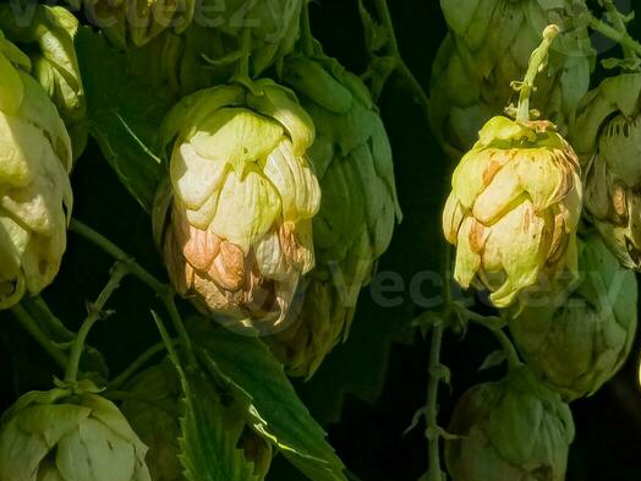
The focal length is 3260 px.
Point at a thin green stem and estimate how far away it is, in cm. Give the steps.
Position in the image: (93, 320)
Opposite edges: (66, 381), (122, 262)
Apparent span = sqrt((122 - 66)**2 + (381 - 262)**2) = 132 px
Physical span ~ 1.6 cm
Distance = focal length * physical span / apparent span = 3260 * 1.6 / 132 = 39.5 cm
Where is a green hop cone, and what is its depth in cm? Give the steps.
Position in the image: (344, 206)
Opposite edges: (312, 372), (348, 72)
Apparent span = sqrt((348 - 312)**2 + (372 - 72)**2) = 302 px
Physical span ~ 3.8 cm
Distance = focal length * physical span / apparent span = 3260 * 3.8 / 302 = 41.0 cm
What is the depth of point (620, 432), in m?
0.674
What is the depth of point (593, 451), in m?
0.669
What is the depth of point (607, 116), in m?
0.422
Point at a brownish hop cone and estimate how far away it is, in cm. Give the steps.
Position in the image: (237, 203)
Opposite edges: (237, 82), (240, 328)
Apparent span = sqrt((240 - 237)**2 + (328 - 82)**2) = 246 px
Physical span ~ 3.0 cm
Distance = focal length * physical span / apparent span = 3260 * 3.0 / 246 = 39.8 cm
